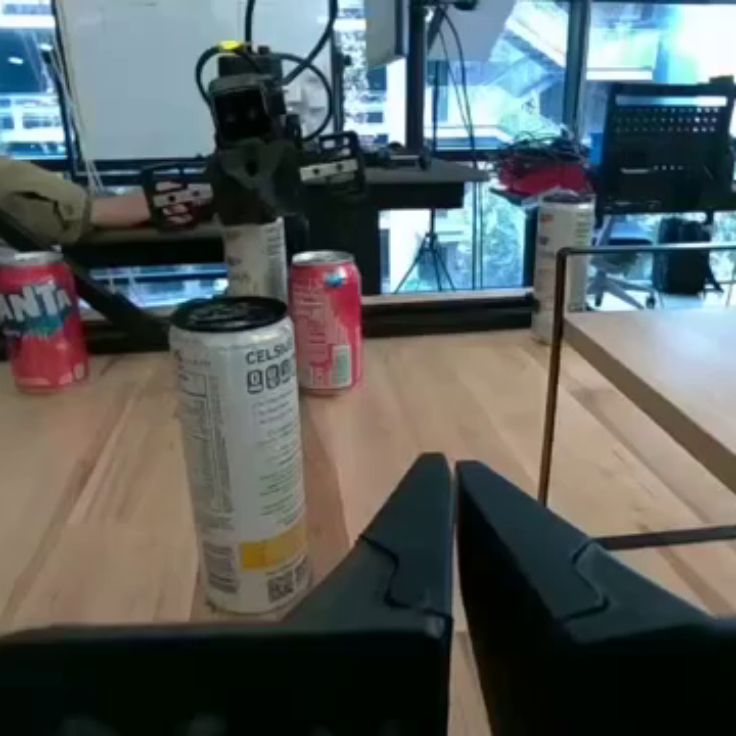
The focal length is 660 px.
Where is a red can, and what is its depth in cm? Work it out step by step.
Position in the image: (33, 279)
Endpoints: (28, 254), (55, 388)
Size in the image = √((55 − 28)² + (388 − 254)²) = 137 px
Actual size ≈ 12.4 cm
Distance = focal length × actual size / size in the image = 660 × 12.4 / 137 = 59.7 cm
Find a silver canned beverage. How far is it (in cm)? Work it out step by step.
Position in the image: (234, 334)
Endpoints: (185, 459), (301, 450)
Size in the image = √((301 − 185)² + (459 − 450)²) = 116 px
Actual size ≈ 5.5 cm
Distance = focal length × actual size / size in the image = 660 × 5.5 / 116 = 31.3 cm
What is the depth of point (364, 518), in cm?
42.9
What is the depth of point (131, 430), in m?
0.547
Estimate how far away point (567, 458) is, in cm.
49.9
